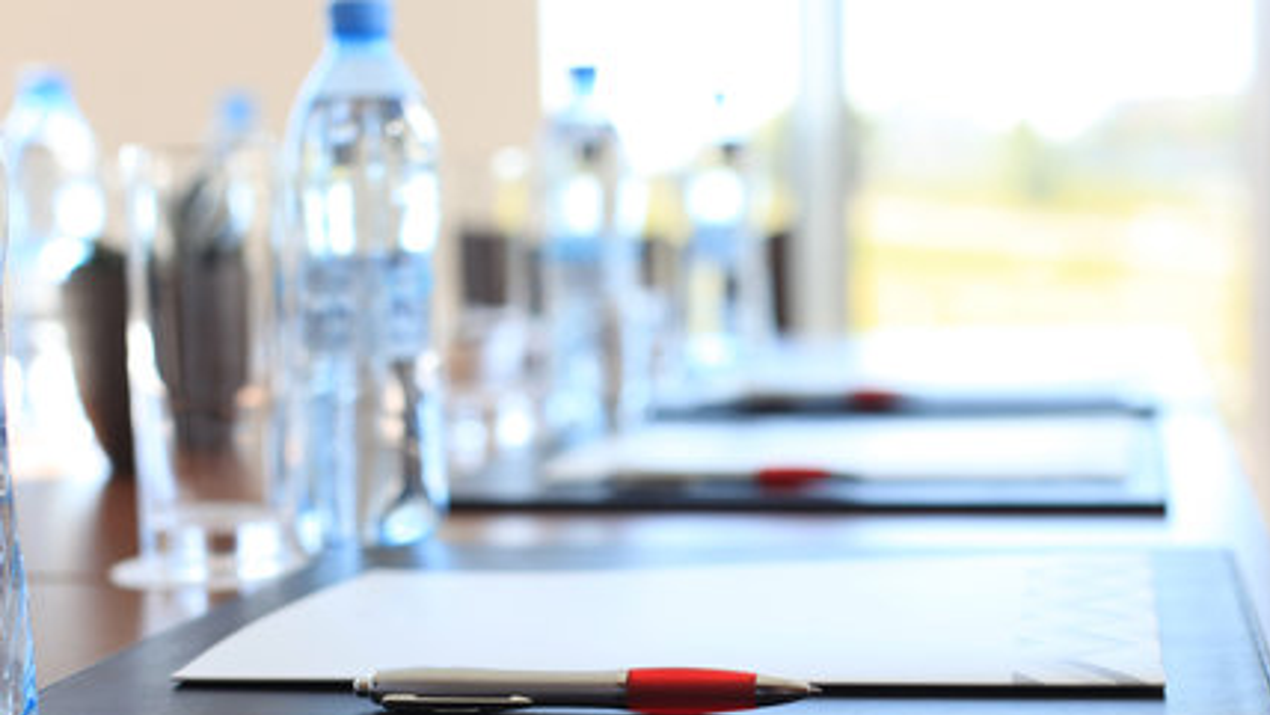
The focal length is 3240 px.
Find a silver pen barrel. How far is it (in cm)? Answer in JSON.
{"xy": [502, 686], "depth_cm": 90.4}
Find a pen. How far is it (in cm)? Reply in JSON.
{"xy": [580, 692], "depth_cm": 90.4}
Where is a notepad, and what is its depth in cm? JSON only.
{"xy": [737, 621], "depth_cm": 101.7}
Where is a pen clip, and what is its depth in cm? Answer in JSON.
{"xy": [452, 704], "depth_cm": 90.5}
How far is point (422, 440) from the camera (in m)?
1.289
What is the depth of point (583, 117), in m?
1.997
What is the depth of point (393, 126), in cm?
133.4
